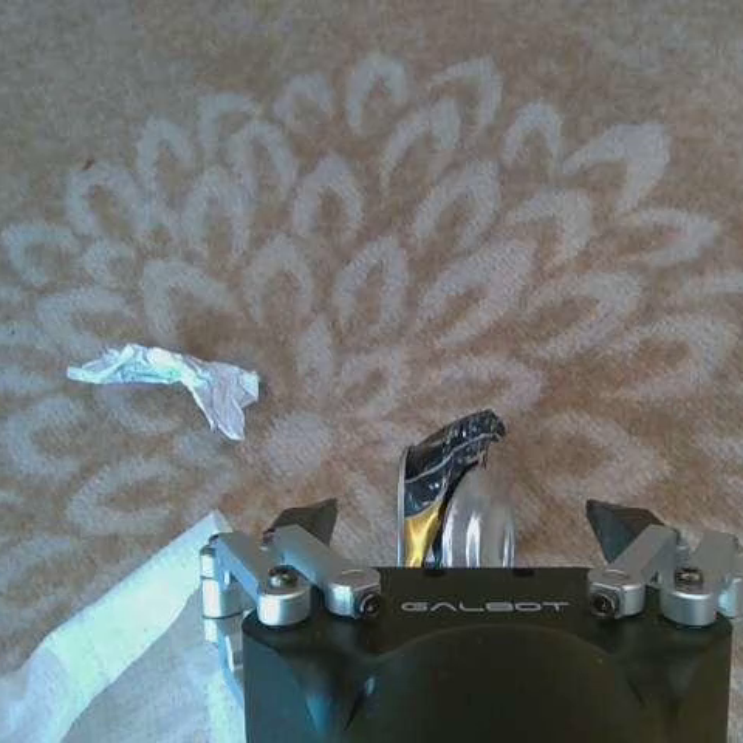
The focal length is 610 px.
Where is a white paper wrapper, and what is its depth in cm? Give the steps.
Position in the image: (222, 387)
Opposite edges: (104, 353), (245, 406)
Span in pixels = √((245 - 104)² + (406 - 353)²) = 151 px
True span ≈ 7.2 cm
Distance from the camera = focal length × true span / span in pixels = 610 × 7.2 / 151 = 29.1 cm
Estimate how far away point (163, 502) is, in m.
0.277
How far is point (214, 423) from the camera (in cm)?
27.4
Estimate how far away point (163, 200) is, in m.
0.334
